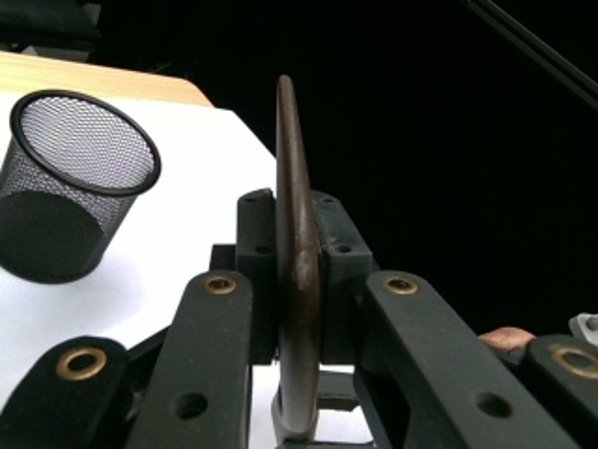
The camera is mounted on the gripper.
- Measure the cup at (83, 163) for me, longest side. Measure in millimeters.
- Lengthwise, the cup at (83, 163) comes in at around 127 millimeters.
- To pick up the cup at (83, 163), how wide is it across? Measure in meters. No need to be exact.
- The cup at (83, 163) has a width of 0.07 meters.
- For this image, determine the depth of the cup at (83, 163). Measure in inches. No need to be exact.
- In this image, the depth of the cup at (83, 163) is roughly 11 inches.
